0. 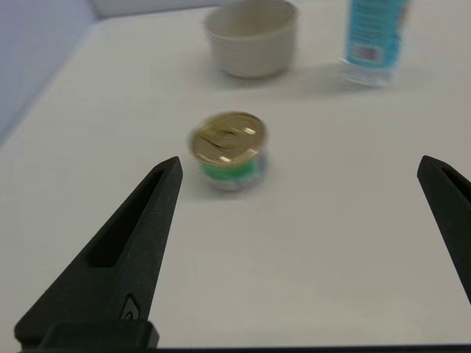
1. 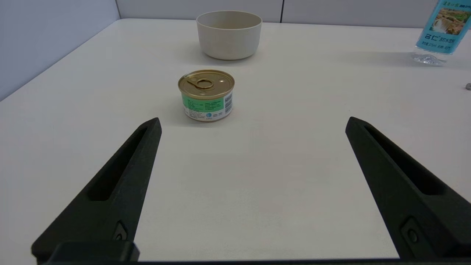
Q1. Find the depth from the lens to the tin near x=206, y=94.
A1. 11 inches

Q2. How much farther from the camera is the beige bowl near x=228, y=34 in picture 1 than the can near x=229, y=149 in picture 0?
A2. 4 inches

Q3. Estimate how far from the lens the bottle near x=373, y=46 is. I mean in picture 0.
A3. 13 inches

